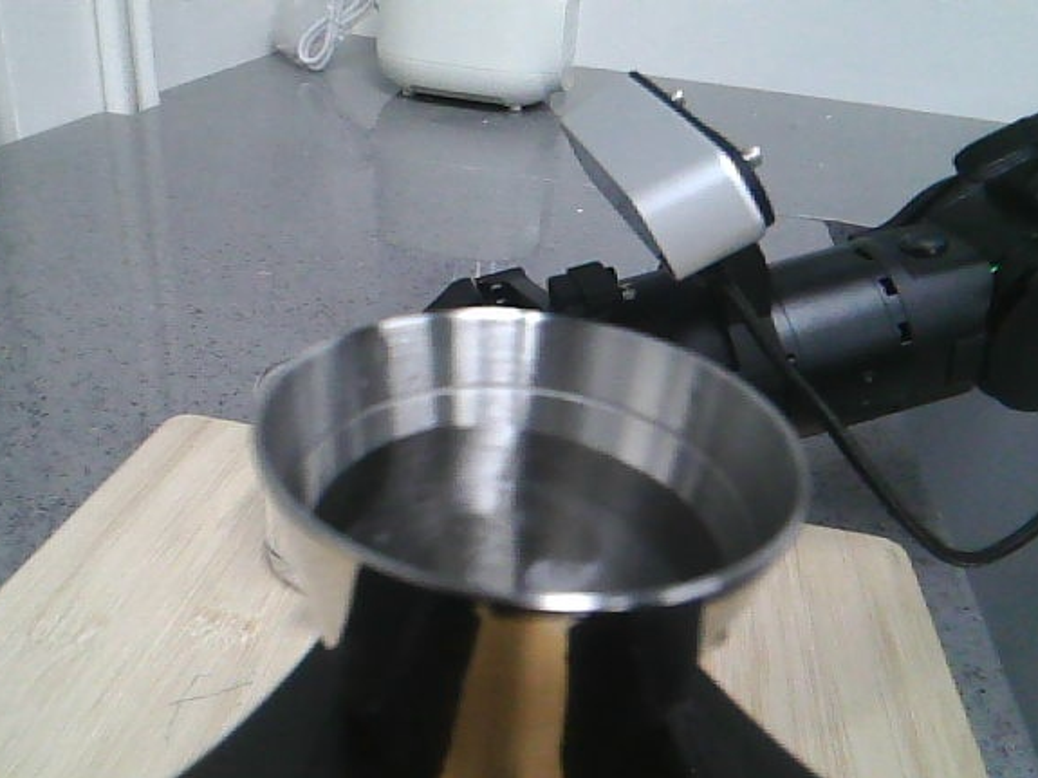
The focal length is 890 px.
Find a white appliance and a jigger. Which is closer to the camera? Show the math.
White appliance: at (502, 53), depth ≈ 91.2 cm
Jigger: at (515, 495), depth ≈ 9.9 cm
Compare the depths: 9.9 < 91.2
Closer to the camera: jigger
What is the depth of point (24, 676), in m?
0.233
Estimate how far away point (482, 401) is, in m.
0.096
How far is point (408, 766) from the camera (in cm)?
7.6
